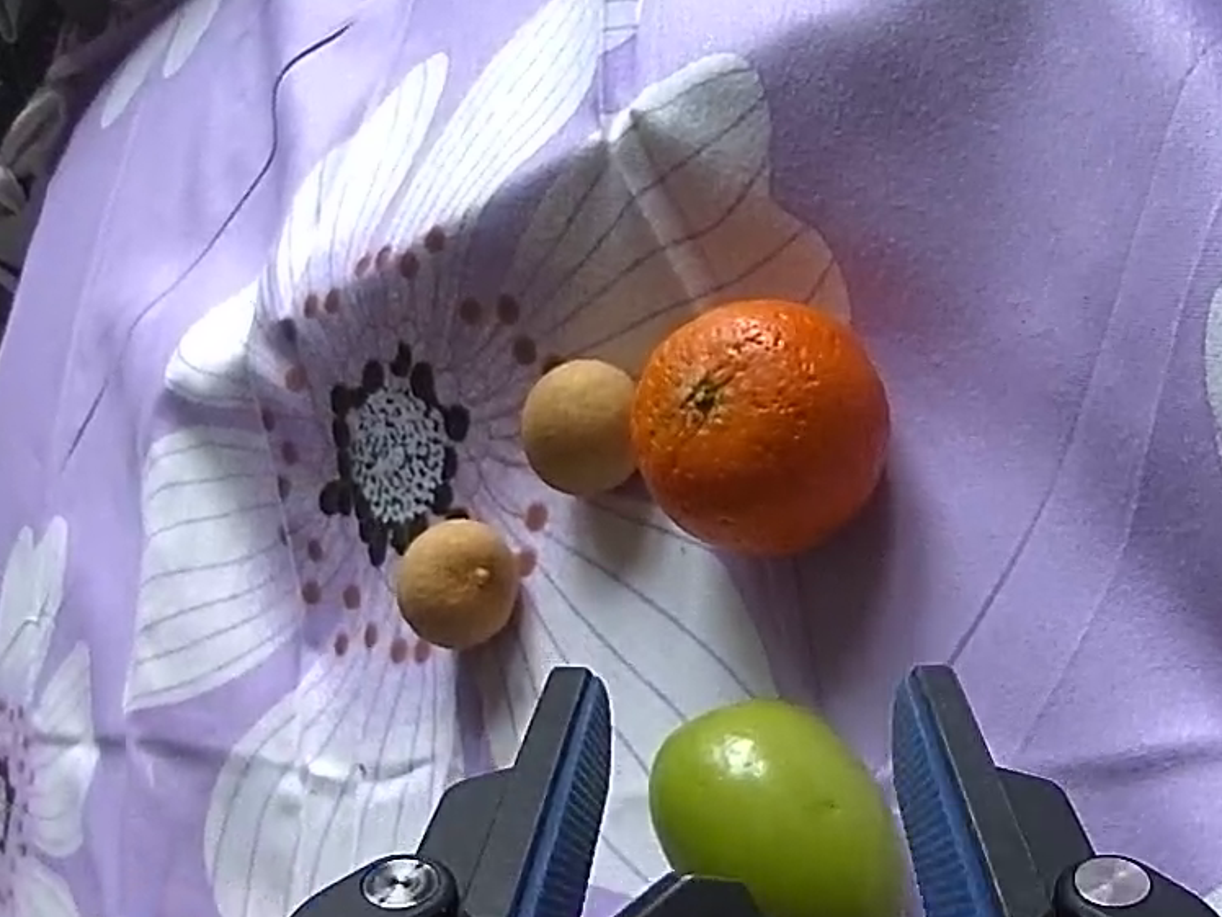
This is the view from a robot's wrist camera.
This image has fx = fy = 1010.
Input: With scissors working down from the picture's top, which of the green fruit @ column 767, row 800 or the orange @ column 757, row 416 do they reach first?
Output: the orange
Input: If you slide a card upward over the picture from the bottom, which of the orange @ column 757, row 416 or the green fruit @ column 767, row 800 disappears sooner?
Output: the green fruit
